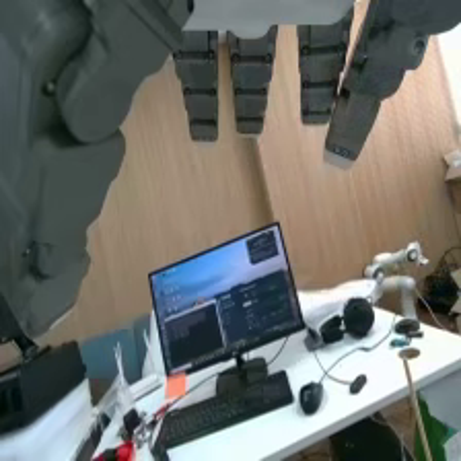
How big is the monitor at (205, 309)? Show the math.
Real span ≈ 52.7 cm
Opposite edges: (158, 328), (290, 275)
Span in pixels = √((290 − 158)² + (328 − 275)²) = 142 px
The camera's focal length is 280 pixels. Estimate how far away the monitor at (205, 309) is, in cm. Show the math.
Depth = focal length × real span ÷ span in pixels = 280 × 52.7 ÷ 142 = 103.9 cm
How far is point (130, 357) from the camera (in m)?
2.37
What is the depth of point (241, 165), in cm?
289.5
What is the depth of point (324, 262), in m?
2.68
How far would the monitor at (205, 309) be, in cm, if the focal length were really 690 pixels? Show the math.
Depth = focal length × real span ÷ span in pixels = 690 × 52.7 ÷ 142 = 256.1 cm
